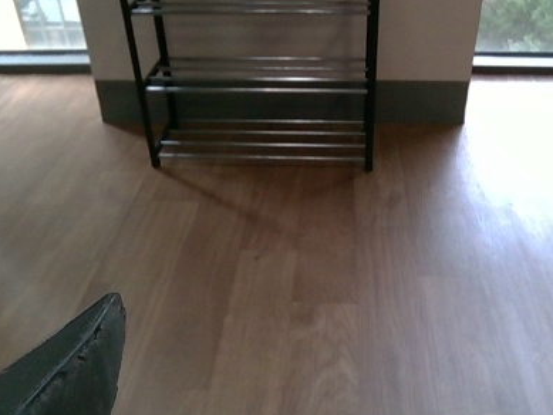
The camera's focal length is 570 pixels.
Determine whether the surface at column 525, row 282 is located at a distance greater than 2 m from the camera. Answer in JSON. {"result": false}
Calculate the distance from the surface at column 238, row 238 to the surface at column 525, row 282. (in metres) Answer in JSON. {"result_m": 0.490}
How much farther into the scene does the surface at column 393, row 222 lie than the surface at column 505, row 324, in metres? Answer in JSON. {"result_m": 0.213}
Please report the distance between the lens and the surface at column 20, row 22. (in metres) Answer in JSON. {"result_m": 1.671}
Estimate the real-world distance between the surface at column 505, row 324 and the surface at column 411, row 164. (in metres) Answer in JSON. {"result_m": 0.462}
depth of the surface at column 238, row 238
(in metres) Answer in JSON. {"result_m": 1.019}
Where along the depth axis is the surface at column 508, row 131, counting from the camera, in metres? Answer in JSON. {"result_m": 1.293}
